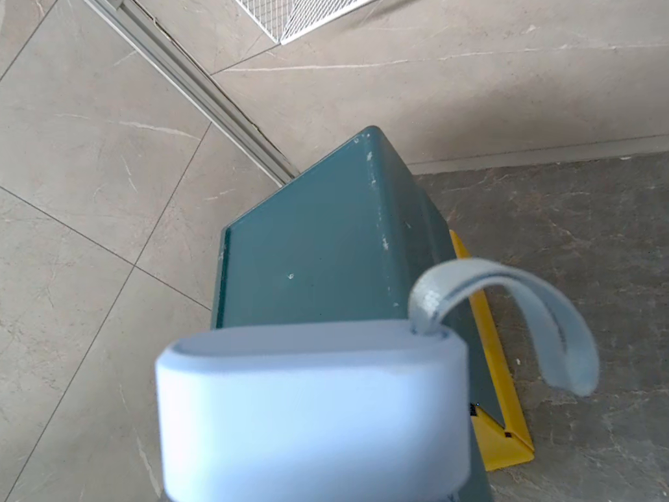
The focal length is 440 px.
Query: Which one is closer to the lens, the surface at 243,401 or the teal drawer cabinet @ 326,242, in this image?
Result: The surface at 243,401.
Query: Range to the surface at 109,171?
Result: 653 mm.
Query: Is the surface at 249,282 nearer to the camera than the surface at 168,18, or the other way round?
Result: The surface at 249,282.
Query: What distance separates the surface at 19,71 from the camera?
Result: 576 mm.
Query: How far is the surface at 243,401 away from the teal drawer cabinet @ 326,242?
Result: 264 mm.
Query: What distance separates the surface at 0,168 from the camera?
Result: 563 mm.
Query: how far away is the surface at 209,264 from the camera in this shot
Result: 770 mm.
